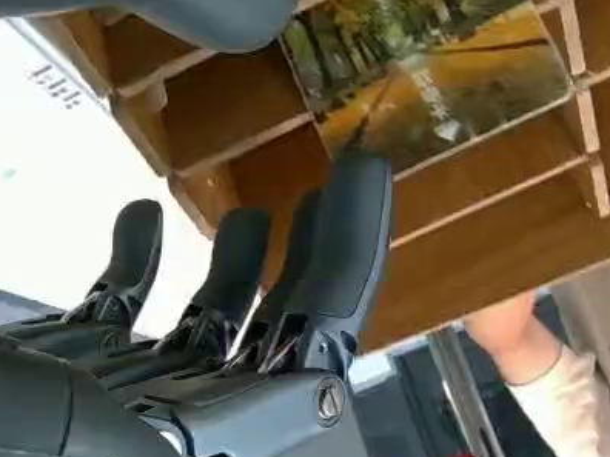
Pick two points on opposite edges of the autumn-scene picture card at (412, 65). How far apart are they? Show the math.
True size ≈ 5.6 cm
Opposite edges: (311, 115), (534, 6)
Size in the image = sqrt((534 - 311)^2 + (115 - 6)^2) = 248 px
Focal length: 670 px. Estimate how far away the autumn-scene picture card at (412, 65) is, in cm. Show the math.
Depth = focal length * true size / size in the image = 670 * 5.6 / 248 = 15.1 cm
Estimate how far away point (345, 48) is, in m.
0.160
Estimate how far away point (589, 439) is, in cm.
75.8
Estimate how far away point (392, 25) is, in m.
0.157
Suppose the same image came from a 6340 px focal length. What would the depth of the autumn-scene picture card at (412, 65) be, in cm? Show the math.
Depth = focal length * true size / size in the image = 6340 * 5.6 / 248 = 143.2 cm
